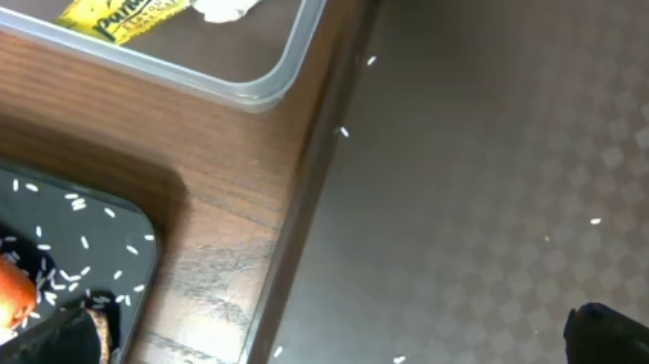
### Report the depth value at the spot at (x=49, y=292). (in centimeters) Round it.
27 cm

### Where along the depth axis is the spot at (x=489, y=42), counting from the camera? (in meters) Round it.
0.29 m

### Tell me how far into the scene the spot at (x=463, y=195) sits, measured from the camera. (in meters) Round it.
0.29 m

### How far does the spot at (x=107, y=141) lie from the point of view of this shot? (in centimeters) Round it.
29 cm

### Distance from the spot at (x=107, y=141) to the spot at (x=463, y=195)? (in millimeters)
207 mm

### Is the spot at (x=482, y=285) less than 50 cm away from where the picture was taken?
yes

